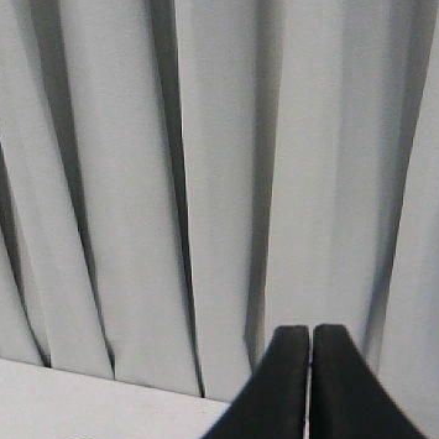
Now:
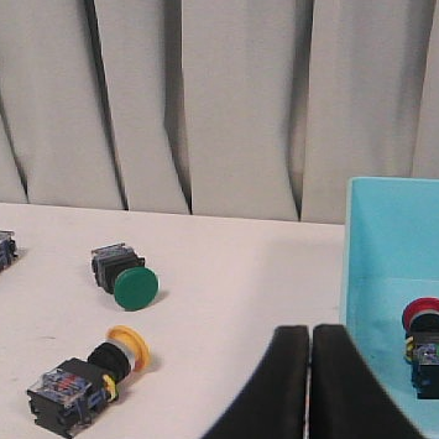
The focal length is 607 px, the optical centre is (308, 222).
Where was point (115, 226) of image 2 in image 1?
[192, 423]
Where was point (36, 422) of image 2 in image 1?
out of view
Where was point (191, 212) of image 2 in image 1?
hidden
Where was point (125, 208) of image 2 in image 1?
[202, 395]
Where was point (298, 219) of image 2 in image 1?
hidden
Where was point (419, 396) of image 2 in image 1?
out of view
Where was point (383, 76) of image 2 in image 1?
out of view
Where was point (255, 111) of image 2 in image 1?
hidden
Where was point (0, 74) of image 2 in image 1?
[98, 274]
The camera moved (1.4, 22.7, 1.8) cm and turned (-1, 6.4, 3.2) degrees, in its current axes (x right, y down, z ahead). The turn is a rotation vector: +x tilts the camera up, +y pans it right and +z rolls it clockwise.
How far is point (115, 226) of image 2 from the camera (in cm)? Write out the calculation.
In image 1: (192, 423)
Lens distortion: small
With the camera's turn undone = (192, 423) rotated by (1, -6.4, -3.2) degrees = (132, 425)
Parallax in y = 425 - 226 = 199 px
Pixels from centre = 425 - 222 = 203 px
Depth = (focal length * move down - pixels from centre * move ahead) / parallax = (607 * 22.7 - 203 * 1.8) / 199 = (13778.9 - 365.4) / 199 = 13413.5 / 199 = 67.4 cm
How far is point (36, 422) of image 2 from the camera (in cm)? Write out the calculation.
In image 1: out of view, so can't triangulate
Depth by eye: about 40.7 cm
